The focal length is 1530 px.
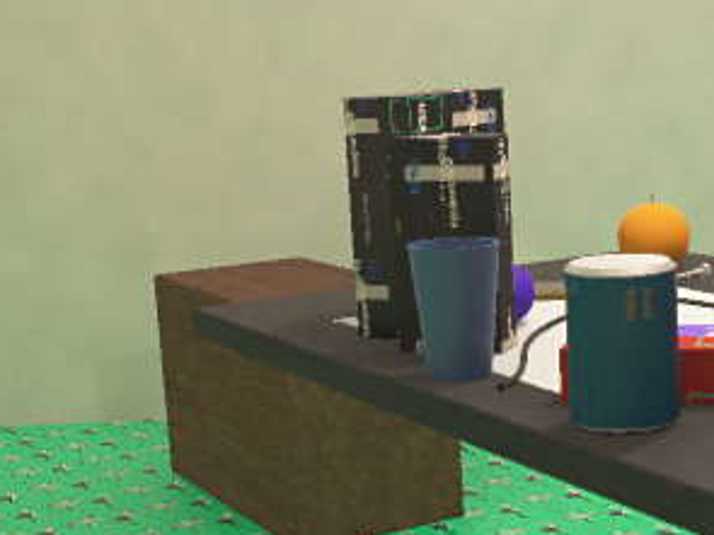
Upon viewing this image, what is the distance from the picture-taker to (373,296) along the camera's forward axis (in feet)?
4.455

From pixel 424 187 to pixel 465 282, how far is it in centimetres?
14.0

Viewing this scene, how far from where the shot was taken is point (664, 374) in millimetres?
972

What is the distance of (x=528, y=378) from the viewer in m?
1.159

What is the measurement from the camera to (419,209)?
126.6cm

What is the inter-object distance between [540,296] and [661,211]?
8.26 inches

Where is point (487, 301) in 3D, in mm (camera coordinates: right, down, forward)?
(99, 26, 1160)

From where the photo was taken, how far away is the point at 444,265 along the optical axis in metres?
1.144

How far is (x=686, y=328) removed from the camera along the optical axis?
112.0 centimetres

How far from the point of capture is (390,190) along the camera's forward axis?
4.179ft

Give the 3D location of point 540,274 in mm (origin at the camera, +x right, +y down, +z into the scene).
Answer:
(201, 7, 1668)

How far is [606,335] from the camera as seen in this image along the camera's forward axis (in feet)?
3.164
